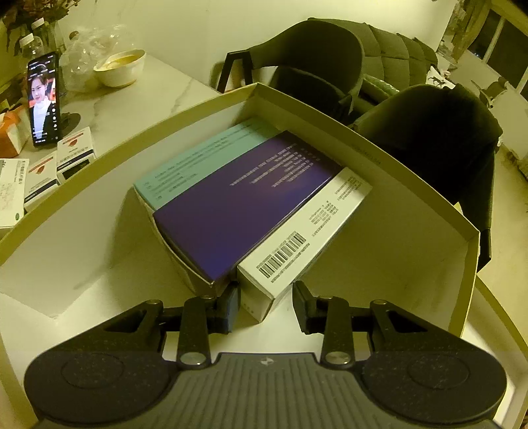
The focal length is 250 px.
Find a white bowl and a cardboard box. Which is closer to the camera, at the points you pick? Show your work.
White bowl: at (121, 69), depth ≈ 33.9 cm
Cardboard box: at (266, 273), depth ≈ 14.0 cm
Compare the depths: 14.0 < 33.9
Closer to the camera: cardboard box
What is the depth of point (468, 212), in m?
0.544
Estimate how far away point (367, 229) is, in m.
0.224
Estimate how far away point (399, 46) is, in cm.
125.5
